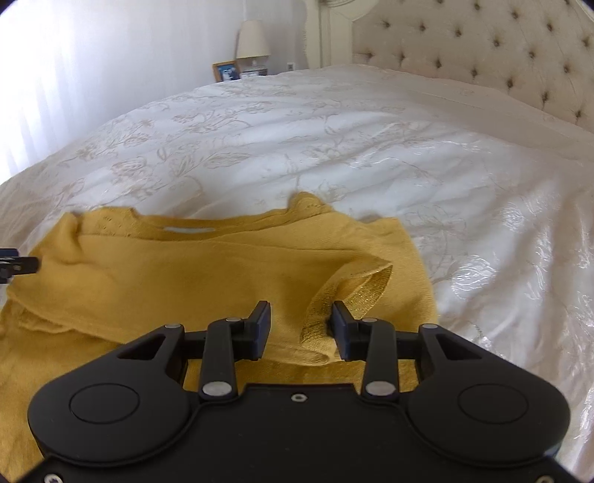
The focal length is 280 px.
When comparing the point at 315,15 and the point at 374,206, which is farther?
the point at 315,15

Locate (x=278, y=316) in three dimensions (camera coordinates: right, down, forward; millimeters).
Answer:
(-13, 41, 155)

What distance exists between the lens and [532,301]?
179 millimetres

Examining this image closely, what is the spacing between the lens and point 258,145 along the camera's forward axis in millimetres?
391

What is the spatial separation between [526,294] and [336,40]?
135.5 centimetres

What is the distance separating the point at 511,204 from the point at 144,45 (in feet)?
5.361

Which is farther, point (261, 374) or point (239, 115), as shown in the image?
point (239, 115)

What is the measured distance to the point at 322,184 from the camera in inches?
12.33

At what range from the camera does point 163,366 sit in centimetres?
6.2

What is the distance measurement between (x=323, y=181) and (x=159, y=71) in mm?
1429

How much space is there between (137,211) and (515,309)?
406mm

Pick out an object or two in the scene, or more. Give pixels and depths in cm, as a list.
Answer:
- tufted headboard (483, 48): 68.0 cm
- white embroidered bedspread (334, 129): 41.8 cm
- lamp (253, 39): 125.5 cm
- white label (189, 230): 26.2 cm

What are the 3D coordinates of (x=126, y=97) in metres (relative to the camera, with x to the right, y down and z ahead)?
(-0.899, -0.757, 1.070)

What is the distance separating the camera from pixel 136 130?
509 mm

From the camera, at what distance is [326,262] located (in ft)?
0.593

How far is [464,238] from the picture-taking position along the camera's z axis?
243mm

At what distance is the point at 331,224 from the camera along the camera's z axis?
23.9cm

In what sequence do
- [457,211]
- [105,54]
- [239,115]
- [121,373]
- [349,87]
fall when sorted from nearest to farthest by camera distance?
[121,373] → [457,211] → [239,115] → [349,87] → [105,54]
